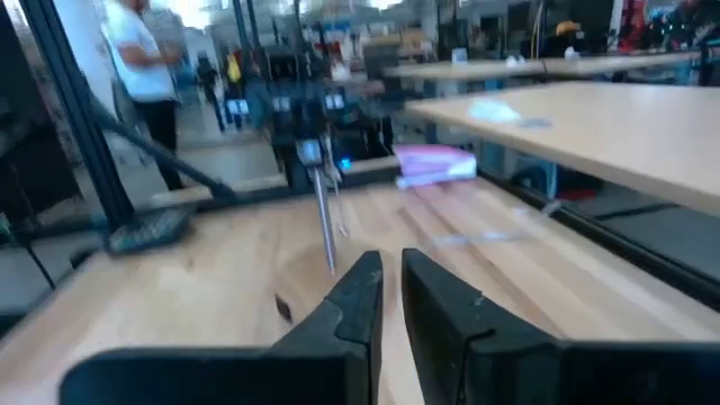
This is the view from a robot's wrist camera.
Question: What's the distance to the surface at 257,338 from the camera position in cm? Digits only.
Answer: 37.0

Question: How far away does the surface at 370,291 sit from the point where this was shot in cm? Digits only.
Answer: 7.5

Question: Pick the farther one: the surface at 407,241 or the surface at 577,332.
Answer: surface at 407,241

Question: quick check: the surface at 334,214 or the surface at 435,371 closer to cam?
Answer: surface at 435,371

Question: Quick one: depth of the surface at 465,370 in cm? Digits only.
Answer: 6.3

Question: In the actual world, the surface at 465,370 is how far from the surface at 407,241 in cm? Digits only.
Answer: 47.3

